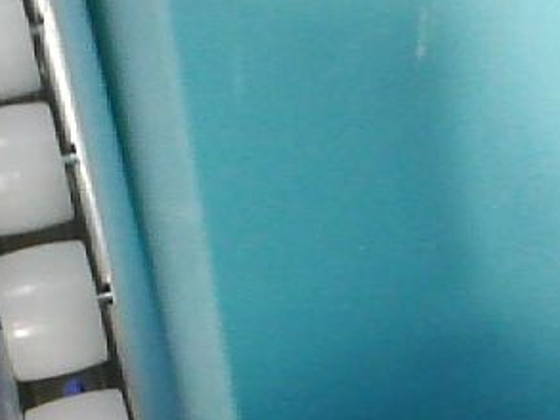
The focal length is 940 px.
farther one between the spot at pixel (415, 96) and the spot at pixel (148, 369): the spot at pixel (415, 96)
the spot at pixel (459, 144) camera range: 21.1 cm
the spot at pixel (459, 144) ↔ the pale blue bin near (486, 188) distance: 1.2 cm
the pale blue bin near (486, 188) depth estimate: 21.3 cm
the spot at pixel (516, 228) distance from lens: 21.2 cm
